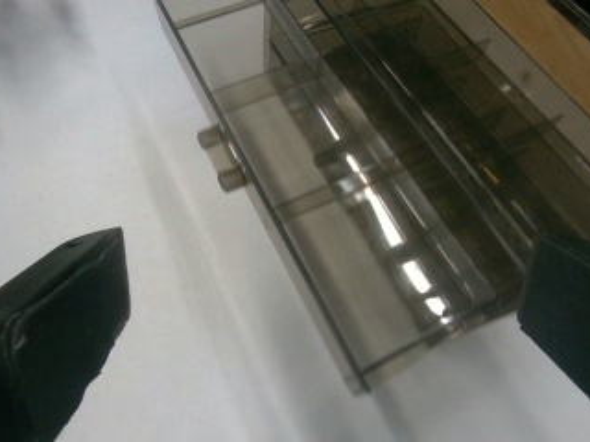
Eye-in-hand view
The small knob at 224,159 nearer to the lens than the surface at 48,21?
yes

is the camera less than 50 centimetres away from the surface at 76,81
yes

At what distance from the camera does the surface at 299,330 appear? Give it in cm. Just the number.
23.1

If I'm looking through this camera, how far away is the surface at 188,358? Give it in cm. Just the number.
22.0

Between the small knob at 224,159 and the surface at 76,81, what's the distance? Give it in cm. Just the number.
19.7

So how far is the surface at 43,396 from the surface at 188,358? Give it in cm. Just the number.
16.9

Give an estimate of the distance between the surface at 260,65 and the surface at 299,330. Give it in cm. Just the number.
20.9

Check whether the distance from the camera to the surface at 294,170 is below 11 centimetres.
no

